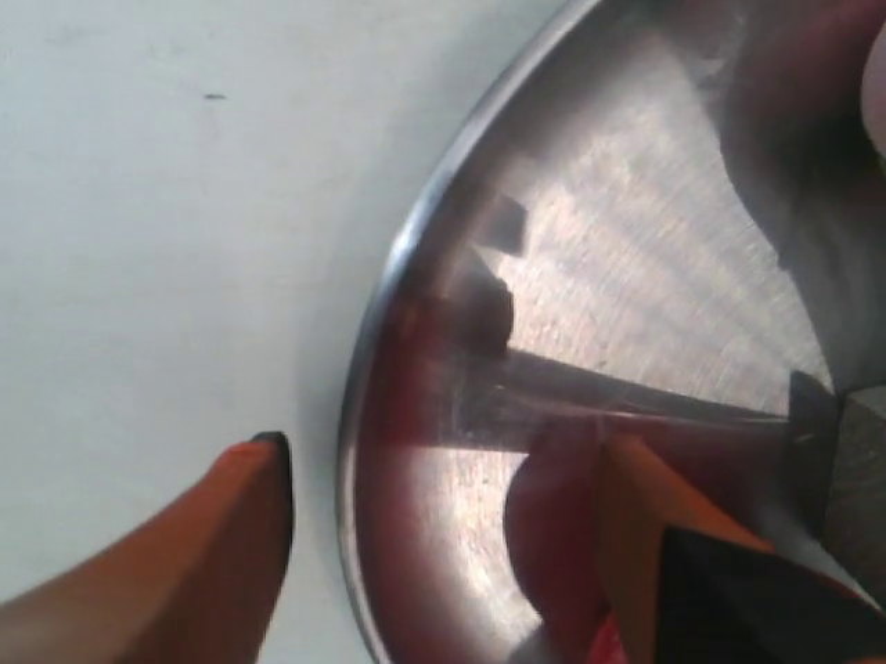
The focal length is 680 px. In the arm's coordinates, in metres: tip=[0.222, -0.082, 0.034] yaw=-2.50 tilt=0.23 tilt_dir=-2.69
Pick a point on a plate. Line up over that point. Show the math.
Plate: pixel (638, 249)
Spot straight below the gripper: (409, 374)
Gap right in the picture ≈ 0.057 m
Gap up in the picture ≈ 0.024 m
Picture right, in the arm's axes = (cos(yaw), sin(yaw)) = (cos(-2.50), sin(-2.50)) = (-0.801, -0.598)
Picture up, in the arm's axes = (-sin(yaw), cos(yaw)) = (0.598, -0.801)
Move = gap right · picture right + gap up · picture up = 0.057 · (-0.801, -0.598) + 0.024 · (0.598, -0.801) = (-0.031, -0.053) m
New position = tip + move = (0.222, -0.082) + (-0.031, -0.053) = (0.191, -0.135) m
Length of the move = √((-0.031)² + (-0.053)²) = 0.061 m
Lined up to begin with (within 0.02 m)? 0.061 ≥ 0.02, so no
